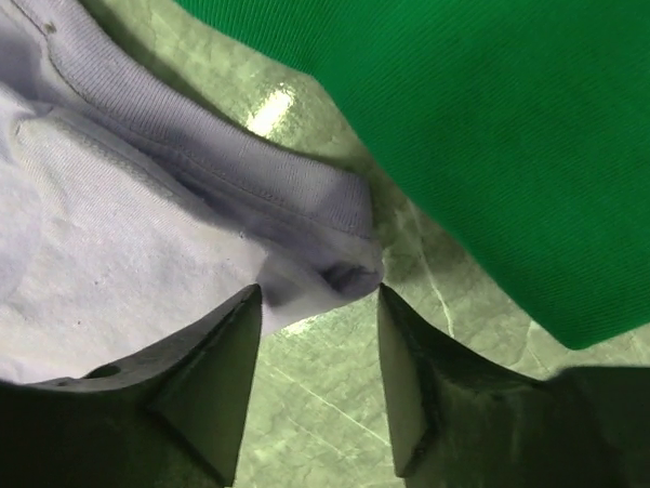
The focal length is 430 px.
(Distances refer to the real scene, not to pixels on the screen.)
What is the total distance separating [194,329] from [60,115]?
0.087 metres

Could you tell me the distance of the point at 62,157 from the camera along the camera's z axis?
143mm

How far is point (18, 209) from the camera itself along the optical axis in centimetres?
17.2

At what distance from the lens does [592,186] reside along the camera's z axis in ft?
0.227

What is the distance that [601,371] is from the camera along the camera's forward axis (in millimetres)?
33

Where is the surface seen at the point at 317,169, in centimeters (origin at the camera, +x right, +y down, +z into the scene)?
(-0.2, -2.5, 14.1)

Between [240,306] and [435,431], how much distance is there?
0.237ft

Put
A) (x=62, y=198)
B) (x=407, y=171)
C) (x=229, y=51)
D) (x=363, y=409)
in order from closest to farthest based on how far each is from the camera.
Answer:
(x=407, y=171) < (x=229, y=51) < (x=62, y=198) < (x=363, y=409)

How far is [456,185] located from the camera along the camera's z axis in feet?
0.261

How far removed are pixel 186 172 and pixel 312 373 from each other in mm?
99

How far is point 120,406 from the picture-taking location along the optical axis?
0.178ft

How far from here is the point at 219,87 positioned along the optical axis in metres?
0.137

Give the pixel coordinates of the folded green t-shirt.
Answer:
(498, 128)

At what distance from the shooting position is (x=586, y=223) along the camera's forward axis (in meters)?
0.072

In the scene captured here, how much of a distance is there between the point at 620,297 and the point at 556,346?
0.092m

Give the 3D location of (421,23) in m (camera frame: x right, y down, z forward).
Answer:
(0.015, -0.035, 0.067)

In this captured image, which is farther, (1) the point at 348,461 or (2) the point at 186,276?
(1) the point at 348,461

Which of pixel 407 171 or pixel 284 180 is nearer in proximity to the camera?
pixel 407 171
